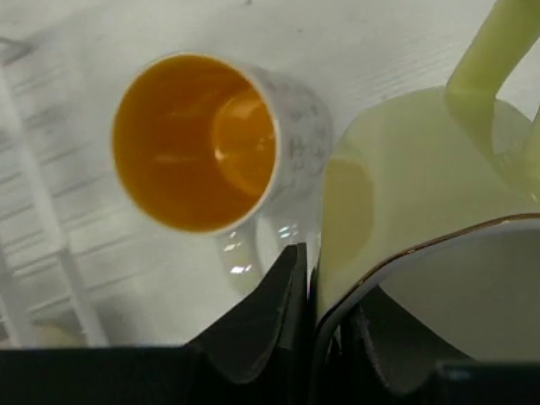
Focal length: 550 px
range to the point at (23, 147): 35.0 cm.
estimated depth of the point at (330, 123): 35.3 cm.
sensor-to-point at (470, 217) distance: 9.3 cm.
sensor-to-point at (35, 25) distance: 40.6 cm.
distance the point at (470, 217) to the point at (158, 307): 34.5 cm.
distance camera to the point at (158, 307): 41.0 cm.
